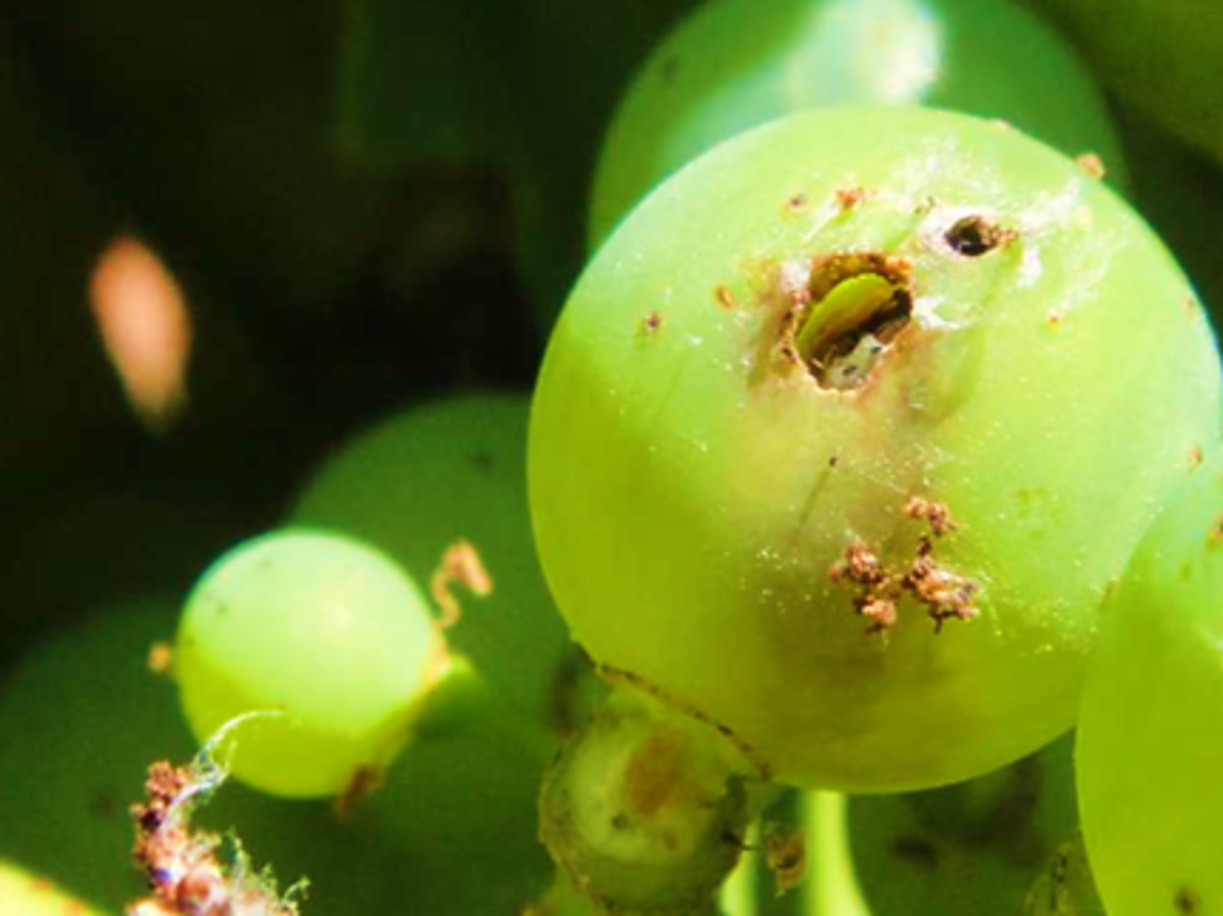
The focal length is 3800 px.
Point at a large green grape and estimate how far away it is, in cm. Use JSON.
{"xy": [866, 439], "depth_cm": 7.1}
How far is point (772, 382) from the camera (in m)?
0.071
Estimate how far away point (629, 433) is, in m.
0.073
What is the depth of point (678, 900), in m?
0.080
